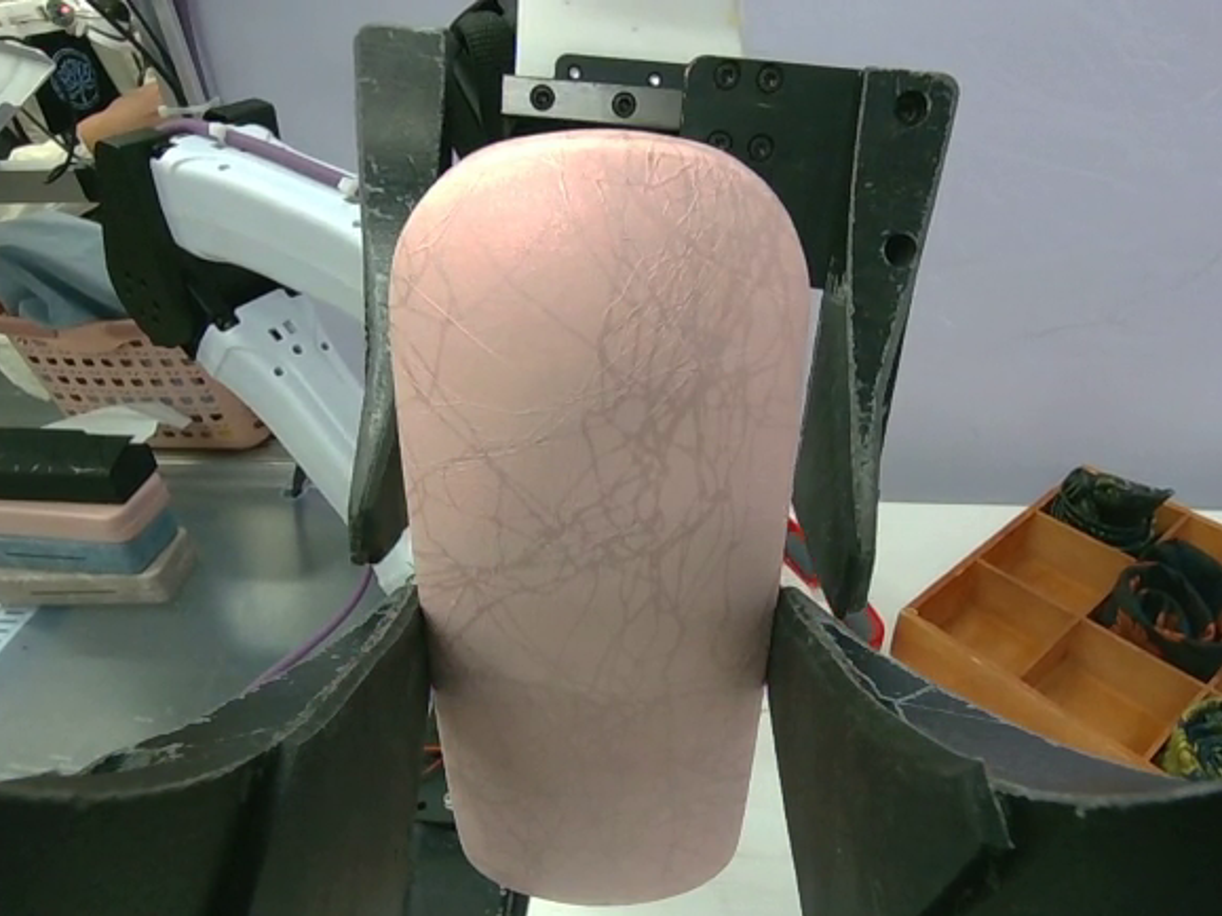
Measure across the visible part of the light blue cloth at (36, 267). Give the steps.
True size ≈ 10.1 cm
Edge pixels: (23, 218), (52, 328)
Size in pixels = √((52 - 23)² + (328 - 218)²) = 114 px
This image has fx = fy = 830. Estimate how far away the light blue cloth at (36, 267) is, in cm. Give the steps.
Depth = focal length × true size / size in pixels = 830 × 10.1 / 114 = 73.5 cm
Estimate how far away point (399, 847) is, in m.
0.108
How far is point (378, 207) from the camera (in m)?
0.176
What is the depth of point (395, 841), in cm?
10.6
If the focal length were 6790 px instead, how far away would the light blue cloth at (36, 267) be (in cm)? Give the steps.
Depth = focal length × true size / size in pixels = 6790 × 10.1 / 114 = 601.6 cm
